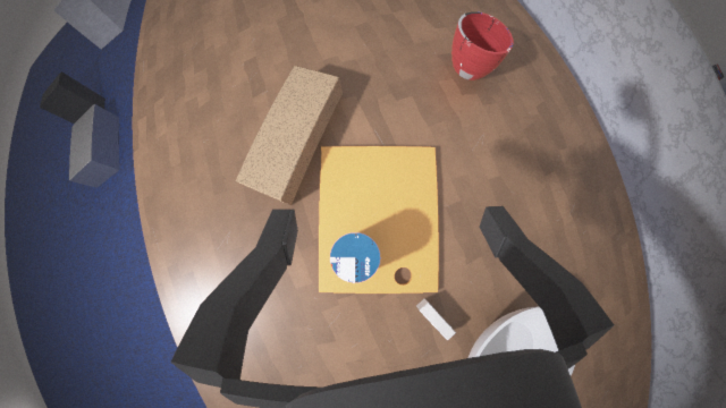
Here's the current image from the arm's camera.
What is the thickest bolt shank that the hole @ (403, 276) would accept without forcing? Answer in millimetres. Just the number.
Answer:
20
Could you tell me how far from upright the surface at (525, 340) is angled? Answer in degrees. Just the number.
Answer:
90
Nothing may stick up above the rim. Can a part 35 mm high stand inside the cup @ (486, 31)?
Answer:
Yep
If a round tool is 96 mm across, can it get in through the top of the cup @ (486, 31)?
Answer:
Nope
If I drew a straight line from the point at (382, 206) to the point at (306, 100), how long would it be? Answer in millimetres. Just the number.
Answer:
150
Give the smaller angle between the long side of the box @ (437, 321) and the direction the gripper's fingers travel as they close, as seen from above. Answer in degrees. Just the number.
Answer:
50
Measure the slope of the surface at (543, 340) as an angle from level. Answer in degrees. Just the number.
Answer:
58
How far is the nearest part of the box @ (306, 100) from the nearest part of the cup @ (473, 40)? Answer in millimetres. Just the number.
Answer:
149
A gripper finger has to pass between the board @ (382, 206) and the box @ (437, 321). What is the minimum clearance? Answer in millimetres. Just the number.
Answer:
8
